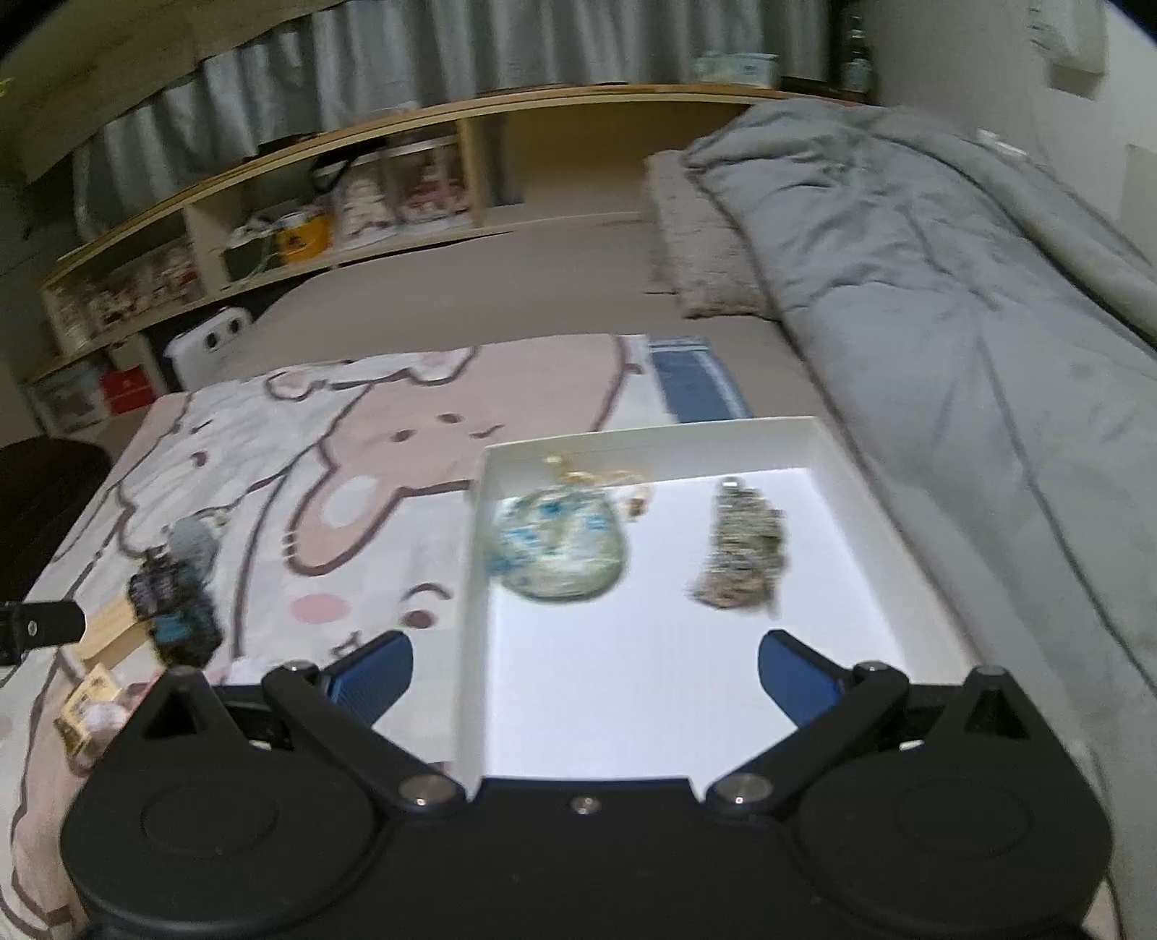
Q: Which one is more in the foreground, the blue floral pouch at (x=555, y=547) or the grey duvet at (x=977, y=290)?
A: blue floral pouch
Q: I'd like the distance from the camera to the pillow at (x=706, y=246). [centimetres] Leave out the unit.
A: 71.2
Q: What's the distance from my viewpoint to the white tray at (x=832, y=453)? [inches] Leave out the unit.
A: 15.1
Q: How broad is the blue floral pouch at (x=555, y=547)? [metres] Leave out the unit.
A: 0.091
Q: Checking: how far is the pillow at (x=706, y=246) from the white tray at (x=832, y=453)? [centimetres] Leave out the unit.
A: 46.8
